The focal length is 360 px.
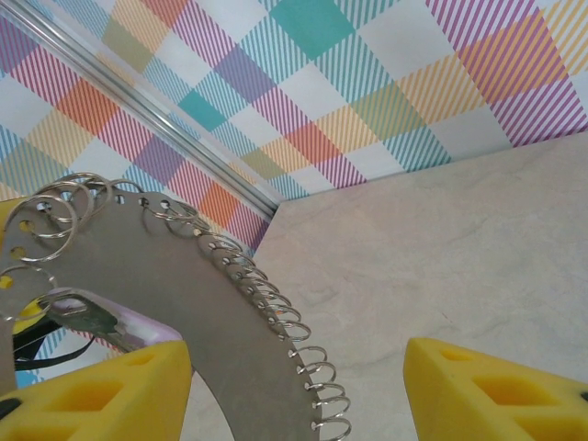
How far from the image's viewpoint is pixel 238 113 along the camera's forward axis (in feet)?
2.307

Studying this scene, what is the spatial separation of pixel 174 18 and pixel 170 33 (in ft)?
0.113

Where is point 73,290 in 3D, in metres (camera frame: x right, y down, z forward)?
(-0.070, 0.022, 0.116)

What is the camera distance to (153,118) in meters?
0.803

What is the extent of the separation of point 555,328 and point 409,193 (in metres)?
0.303

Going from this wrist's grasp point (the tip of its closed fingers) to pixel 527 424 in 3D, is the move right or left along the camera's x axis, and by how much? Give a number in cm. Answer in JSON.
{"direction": "right", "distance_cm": 3.7}

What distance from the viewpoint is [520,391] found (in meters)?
0.069

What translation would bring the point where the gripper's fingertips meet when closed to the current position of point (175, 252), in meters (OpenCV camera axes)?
(-0.044, -0.024, 0.041)

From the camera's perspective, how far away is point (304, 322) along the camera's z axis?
59.7 cm

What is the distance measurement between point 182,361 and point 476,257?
43.2 centimetres

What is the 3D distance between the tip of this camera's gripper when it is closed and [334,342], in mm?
456

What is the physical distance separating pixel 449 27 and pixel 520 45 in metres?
0.078

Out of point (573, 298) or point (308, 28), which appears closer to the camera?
point (573, 298)

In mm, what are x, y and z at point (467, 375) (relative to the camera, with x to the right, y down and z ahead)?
(34, 30, 69)

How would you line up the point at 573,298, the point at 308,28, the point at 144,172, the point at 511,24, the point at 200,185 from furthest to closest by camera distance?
the point at 200,185 > the point at 144,172 > the point at 308,28 > the point at 511,24 > the point at 573,298

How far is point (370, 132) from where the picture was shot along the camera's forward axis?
0.598 m

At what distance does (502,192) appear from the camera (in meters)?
0.465

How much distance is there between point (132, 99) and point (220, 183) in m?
0.270

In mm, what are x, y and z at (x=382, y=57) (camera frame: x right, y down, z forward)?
(123, -217, 473)

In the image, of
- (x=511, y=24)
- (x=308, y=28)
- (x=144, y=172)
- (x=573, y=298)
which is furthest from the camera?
(x=144, y=172)

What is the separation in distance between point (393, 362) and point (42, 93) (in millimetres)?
784

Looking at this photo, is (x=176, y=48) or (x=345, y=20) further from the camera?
(x=176, y=48)

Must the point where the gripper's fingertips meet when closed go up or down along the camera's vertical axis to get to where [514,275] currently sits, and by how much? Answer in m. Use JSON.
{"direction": "down", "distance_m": 0.023}

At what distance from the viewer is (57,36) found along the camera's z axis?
0.704m

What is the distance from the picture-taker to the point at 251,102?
2.159 ft

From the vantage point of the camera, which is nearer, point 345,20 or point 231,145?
point 345,20

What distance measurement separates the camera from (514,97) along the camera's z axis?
0.443 m
